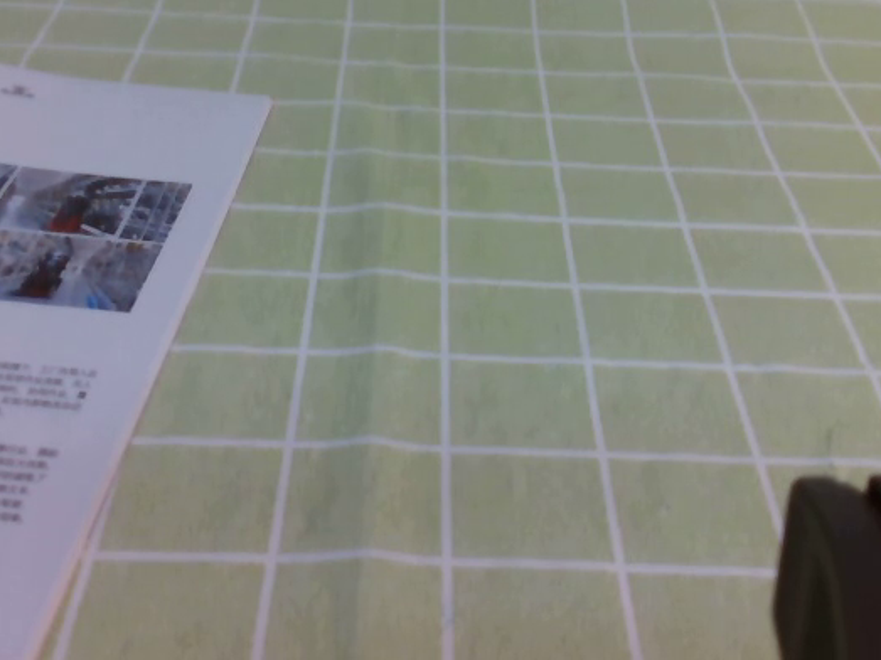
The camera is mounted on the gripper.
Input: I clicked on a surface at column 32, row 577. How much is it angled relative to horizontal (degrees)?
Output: 1
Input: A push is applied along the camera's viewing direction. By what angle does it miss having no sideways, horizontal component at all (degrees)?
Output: 46
